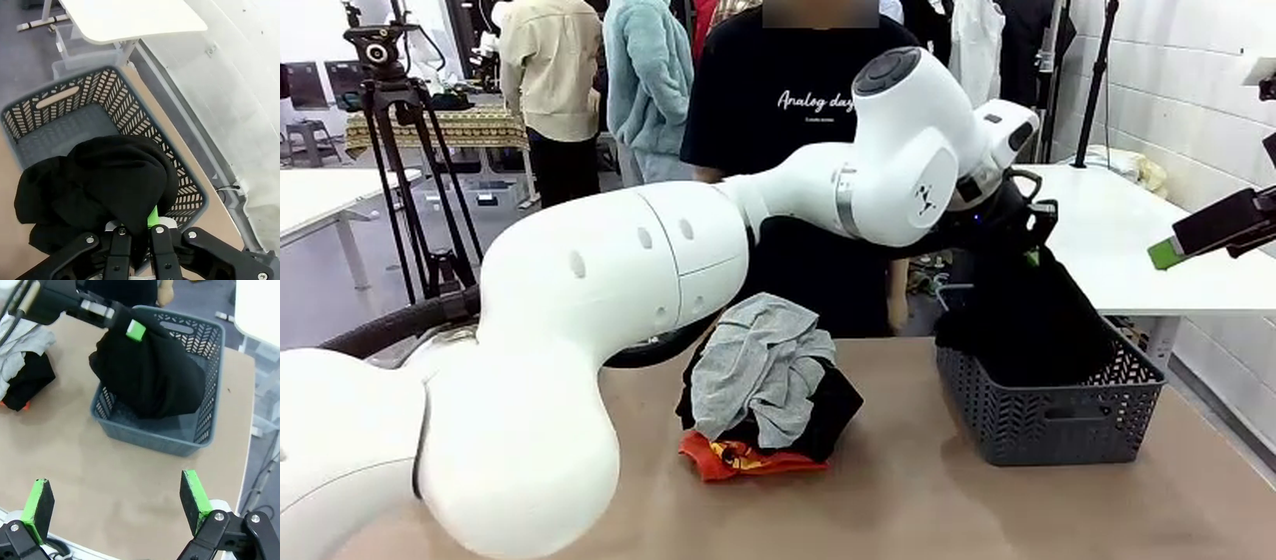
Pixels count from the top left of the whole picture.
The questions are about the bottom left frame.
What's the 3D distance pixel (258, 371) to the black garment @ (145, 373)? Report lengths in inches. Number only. 55.1
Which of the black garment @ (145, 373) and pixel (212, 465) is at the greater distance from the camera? pixel (212, 465)
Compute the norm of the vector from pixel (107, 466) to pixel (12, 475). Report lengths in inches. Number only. 9.2
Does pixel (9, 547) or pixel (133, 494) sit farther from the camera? pixel (133, 494)
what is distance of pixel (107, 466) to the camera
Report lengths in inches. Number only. 19.2
